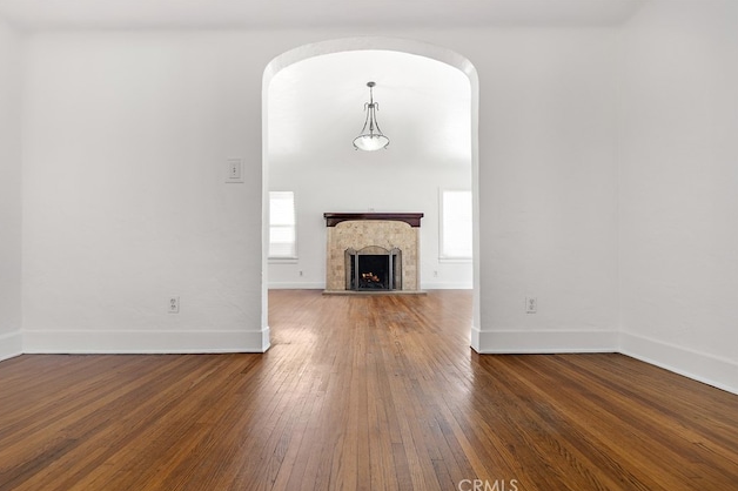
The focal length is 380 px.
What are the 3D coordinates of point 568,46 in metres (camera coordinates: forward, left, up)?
(2.62, -1.36, 1.36)

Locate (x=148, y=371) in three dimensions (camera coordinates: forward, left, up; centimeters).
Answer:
(214, 124, -71)

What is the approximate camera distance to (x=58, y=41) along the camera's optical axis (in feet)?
8.55

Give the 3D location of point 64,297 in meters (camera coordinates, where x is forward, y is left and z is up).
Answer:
(2.56, 2.05, -0.35)

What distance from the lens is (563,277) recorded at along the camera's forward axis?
2580 millimetres

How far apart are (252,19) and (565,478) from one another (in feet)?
9.52

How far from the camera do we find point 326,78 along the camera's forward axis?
453cm

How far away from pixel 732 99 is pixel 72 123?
3867mm

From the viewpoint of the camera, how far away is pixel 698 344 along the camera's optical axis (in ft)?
6.71

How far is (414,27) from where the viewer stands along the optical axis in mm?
2586

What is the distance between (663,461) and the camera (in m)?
1.20

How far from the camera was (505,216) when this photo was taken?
259 centimetres

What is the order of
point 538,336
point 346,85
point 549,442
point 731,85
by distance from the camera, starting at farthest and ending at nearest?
point 346,85 → point 538,336 → point 731,85 → point 549,442

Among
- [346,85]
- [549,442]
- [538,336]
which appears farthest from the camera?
[346,85]

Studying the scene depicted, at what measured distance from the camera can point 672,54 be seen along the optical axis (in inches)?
86.7

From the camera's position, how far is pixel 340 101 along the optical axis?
17.0 ft

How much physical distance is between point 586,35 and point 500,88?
27.0 inches

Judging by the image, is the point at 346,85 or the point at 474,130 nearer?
the point at 474,130

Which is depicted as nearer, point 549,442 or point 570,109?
point 549,442

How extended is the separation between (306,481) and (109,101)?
275 centimetres

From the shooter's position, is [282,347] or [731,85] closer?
[731,85]

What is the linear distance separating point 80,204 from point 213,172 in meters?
0.92

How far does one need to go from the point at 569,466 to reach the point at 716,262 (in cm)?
153
